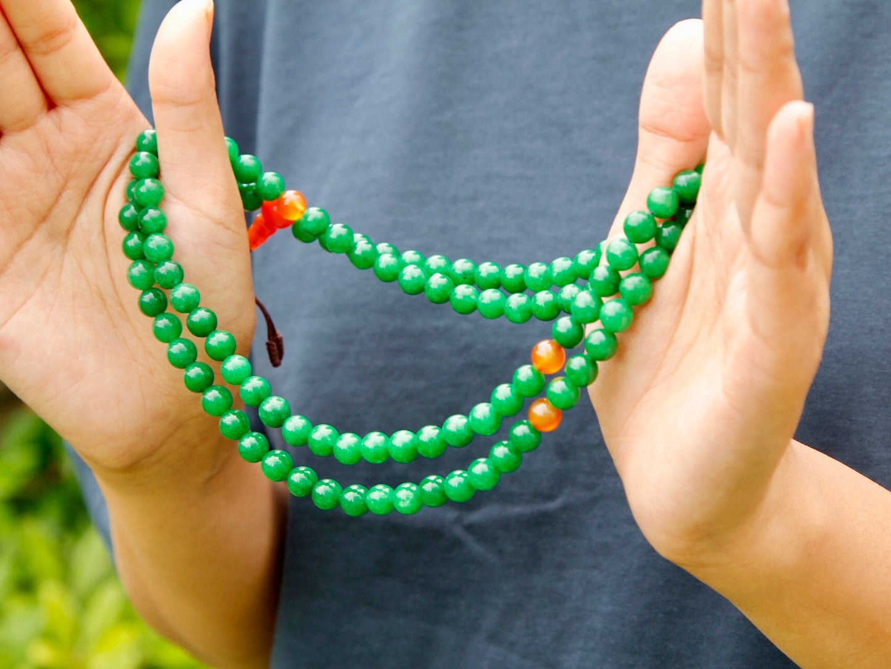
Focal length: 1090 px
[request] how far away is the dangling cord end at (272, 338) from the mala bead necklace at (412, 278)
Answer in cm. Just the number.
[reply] 5.1
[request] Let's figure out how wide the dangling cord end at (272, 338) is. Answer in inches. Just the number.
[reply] 0.2
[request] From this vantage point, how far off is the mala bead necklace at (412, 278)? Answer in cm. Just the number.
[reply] 34.4
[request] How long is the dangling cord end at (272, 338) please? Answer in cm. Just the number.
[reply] 2.4
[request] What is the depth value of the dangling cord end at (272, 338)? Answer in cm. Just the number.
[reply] 35.4
